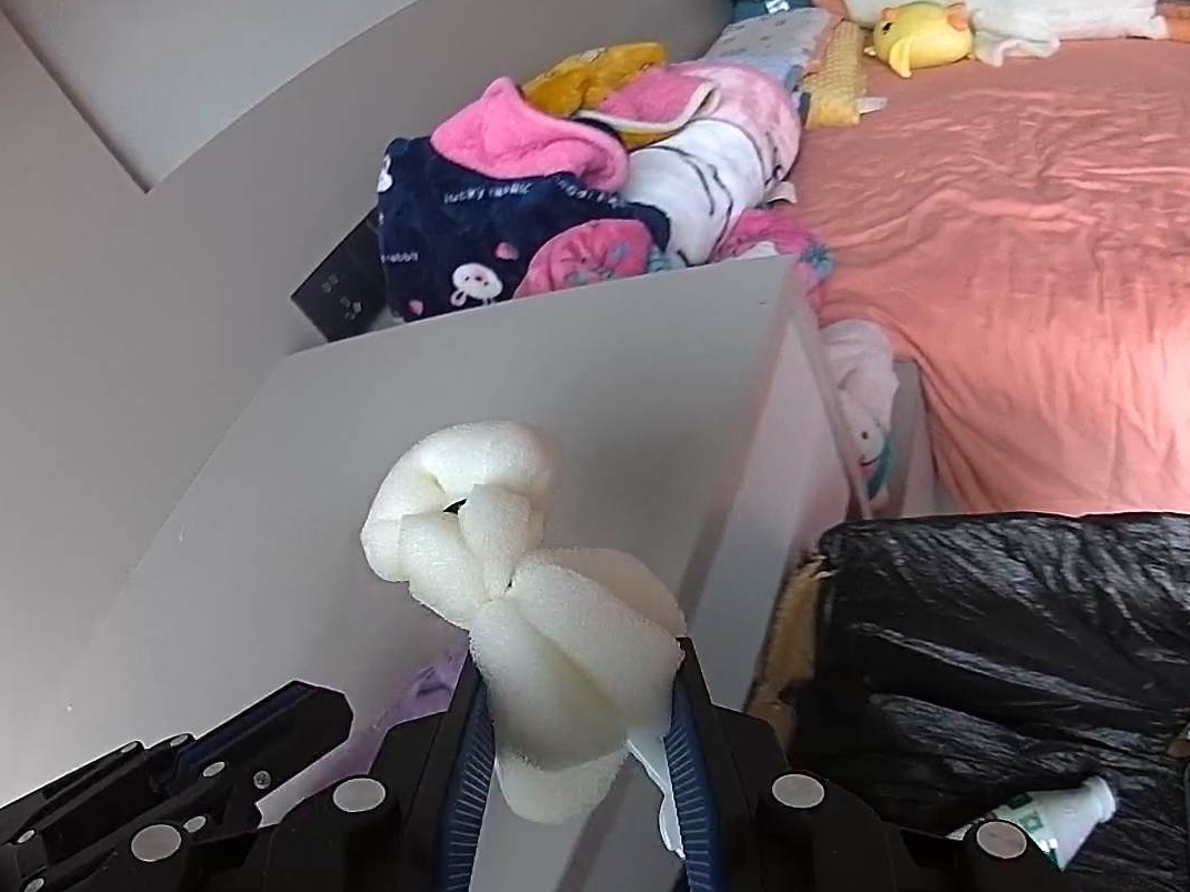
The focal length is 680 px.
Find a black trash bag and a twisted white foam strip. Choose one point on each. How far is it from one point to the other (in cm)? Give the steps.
Black trash bag: at (1026, 638), depth: about 29.2 cm
Twisted white foam strip: at (520, 627), depth: about 11.2 cm
Gap across the image: about 24.4 cm
Depth gap = 29.2 - 11.2 = 18.0 cm
Distance = sqrt(gap across the image^2 + depth gap^2) = sqrt(24.4^2 + 18.0^2) = 30.3 cm
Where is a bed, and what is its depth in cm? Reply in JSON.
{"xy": [1137, 216], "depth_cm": 55.8}
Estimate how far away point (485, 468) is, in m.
0.13
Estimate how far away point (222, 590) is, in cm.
39.3
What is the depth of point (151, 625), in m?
0.42
